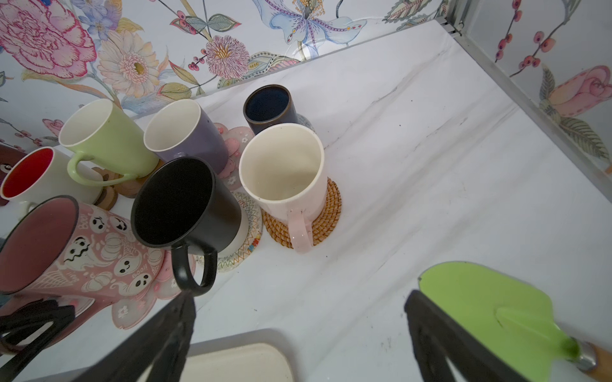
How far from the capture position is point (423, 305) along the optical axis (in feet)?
0.27

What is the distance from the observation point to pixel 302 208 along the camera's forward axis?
0.19 metres

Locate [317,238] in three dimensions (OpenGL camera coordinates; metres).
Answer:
(0.024, -0.066, -0.261)

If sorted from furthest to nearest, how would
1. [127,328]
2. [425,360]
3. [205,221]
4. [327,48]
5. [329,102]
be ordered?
[327,48]
[329,102]
[127,328]
[205,221]
[425,360]

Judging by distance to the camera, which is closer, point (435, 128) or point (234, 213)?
point (234, 213)

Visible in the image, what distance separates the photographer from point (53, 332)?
193 millimetres

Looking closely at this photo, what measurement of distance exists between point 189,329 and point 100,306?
0.25m

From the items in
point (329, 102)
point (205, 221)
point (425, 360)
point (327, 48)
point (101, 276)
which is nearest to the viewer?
point (425, 360)

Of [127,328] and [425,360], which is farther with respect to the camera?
[127,328]

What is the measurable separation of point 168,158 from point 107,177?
0.22 metres

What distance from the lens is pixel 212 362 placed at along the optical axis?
0.23 m

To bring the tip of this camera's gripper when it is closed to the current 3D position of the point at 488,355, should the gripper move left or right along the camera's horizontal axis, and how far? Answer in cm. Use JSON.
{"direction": "right", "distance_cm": 5.4}

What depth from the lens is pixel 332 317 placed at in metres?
0.22

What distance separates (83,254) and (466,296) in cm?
36.5

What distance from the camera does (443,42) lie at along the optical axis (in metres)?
0.37

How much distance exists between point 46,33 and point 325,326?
0.63m

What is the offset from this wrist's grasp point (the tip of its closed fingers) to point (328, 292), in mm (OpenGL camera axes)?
(34, -65, -141)

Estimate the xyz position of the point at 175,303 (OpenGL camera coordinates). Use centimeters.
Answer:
(-4.8, -4.5, -8.3)

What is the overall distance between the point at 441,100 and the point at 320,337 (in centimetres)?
33.8

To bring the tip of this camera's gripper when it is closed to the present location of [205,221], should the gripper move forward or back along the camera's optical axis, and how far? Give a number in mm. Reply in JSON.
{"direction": "forward", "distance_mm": 97}

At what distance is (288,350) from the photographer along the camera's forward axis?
219 millimetres

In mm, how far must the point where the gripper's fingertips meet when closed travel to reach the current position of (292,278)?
166

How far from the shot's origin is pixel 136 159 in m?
0.34

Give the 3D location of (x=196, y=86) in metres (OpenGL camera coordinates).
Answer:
(-0.231, 0.200, -0.487)

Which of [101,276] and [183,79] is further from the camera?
[183,79]

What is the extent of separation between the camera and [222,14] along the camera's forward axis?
0.39m

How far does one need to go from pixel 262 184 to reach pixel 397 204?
16.5cm
